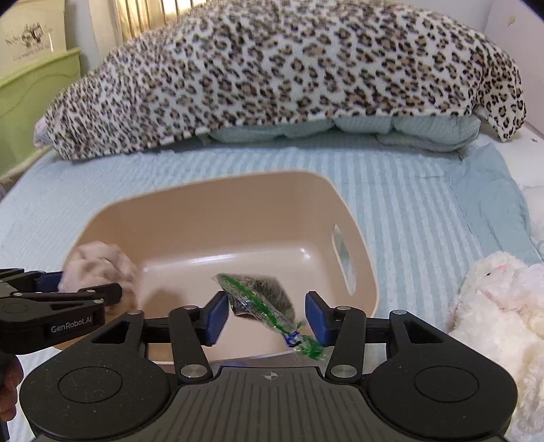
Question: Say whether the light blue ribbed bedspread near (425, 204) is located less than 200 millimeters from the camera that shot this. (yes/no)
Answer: No.

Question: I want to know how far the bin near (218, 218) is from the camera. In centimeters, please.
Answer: It's 31.0 centimeters away.

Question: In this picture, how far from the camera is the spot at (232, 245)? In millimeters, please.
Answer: 338 millimeters.

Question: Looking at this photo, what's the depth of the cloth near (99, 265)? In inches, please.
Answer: Estimated at 7.4 inches.

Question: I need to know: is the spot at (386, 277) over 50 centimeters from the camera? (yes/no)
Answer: No.

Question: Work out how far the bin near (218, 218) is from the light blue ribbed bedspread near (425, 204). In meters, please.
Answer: Approximately 0.341 meters.

